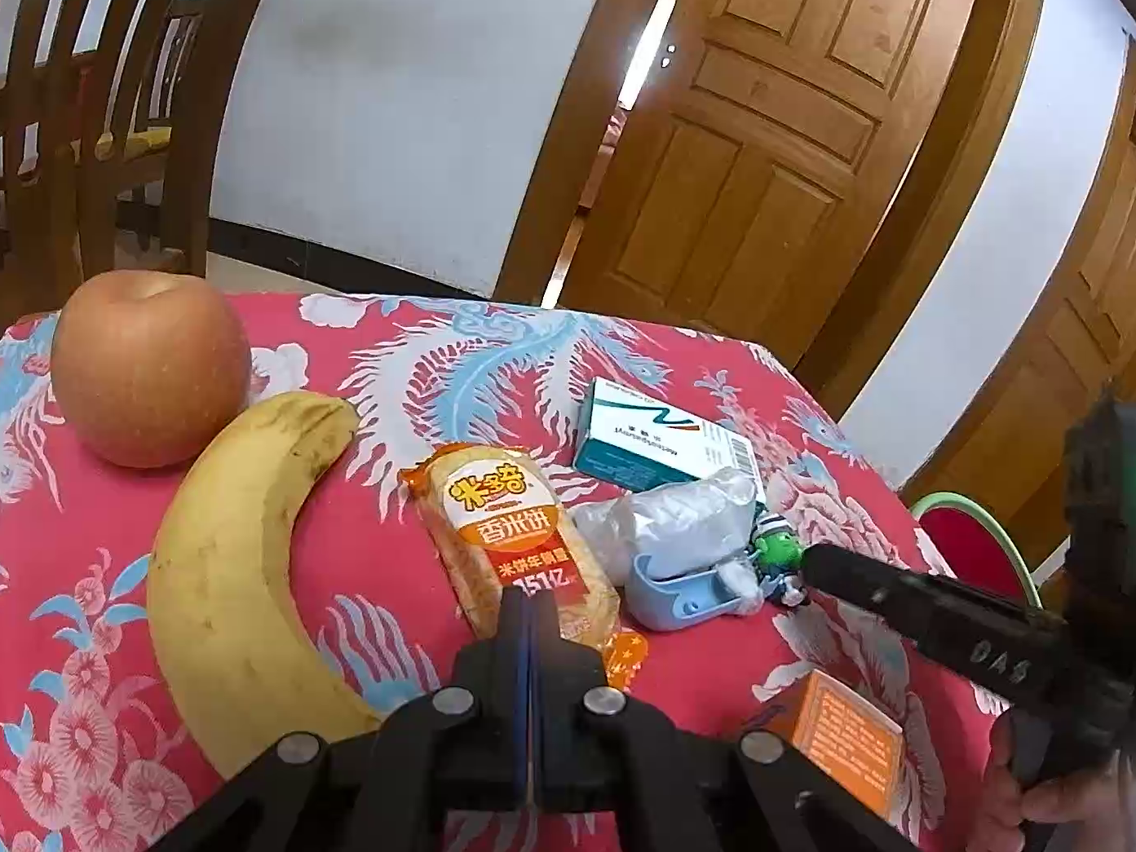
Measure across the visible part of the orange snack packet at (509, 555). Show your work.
Real span ≈ 4.2 cm
Edges: (454, 589), (569, 520)
Span in pixels = √((569 − 454)² + (589 − 520)²) = 134 px
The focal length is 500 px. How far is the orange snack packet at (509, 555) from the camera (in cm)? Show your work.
Depth = focal length × real span / span in pixels = 500 × 4.2 / 134 = 15.7 cm
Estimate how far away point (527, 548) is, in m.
0.147
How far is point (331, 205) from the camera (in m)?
1.177
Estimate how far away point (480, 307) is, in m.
0.293
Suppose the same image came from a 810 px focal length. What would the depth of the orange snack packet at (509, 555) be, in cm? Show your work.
Depth = focal length × real span / span in pixels = 810 × 4.2 / 134 = 25.4 cm
